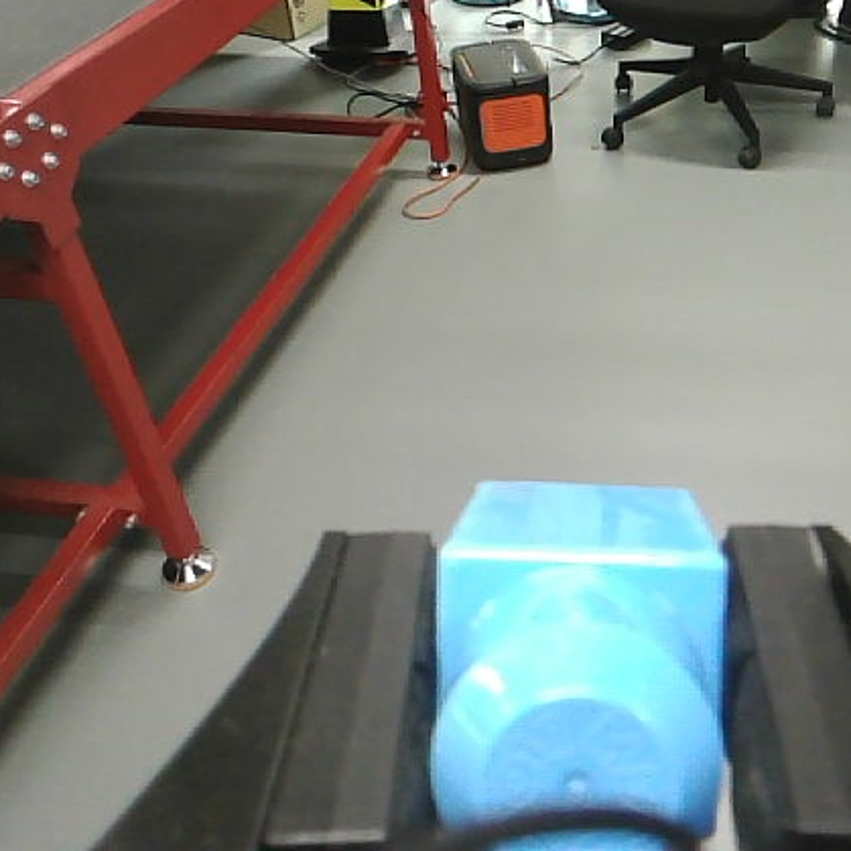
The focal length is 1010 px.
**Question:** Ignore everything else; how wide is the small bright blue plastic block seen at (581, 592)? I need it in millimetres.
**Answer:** 27 mm.

